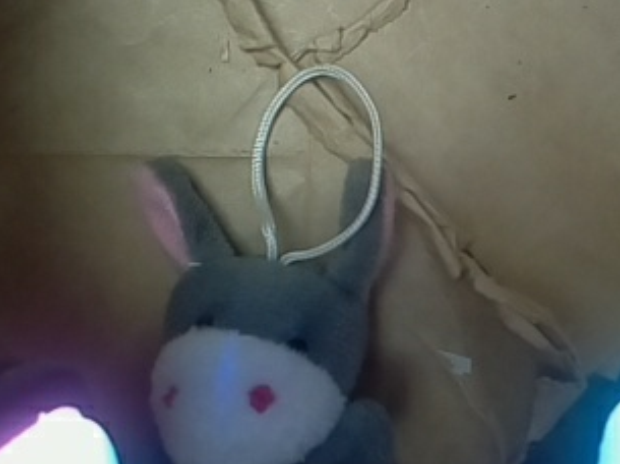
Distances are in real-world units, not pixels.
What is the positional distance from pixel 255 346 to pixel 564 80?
3.19 inches

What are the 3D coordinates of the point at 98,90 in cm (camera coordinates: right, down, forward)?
(-4.2, -2.8, 13.2)

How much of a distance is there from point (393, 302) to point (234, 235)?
0.114ft

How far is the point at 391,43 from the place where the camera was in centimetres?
13.1

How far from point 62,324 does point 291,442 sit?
0.180 ft

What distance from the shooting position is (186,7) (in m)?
0.128

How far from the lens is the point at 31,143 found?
13.3 cm

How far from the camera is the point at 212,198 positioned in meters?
0.135

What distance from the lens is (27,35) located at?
0.128m

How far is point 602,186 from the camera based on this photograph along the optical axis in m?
0.136

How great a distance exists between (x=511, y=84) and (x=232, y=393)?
0.080 meters

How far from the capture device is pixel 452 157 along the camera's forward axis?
13.5 cm

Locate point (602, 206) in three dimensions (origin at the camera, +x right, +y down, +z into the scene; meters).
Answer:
(0.061, -0.005, 0.136)

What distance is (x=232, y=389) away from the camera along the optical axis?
11.1 cm

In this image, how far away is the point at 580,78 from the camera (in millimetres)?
133

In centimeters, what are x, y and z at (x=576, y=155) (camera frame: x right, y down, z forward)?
(5.5, -1.5, 13.5)

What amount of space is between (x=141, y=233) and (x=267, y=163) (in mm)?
29
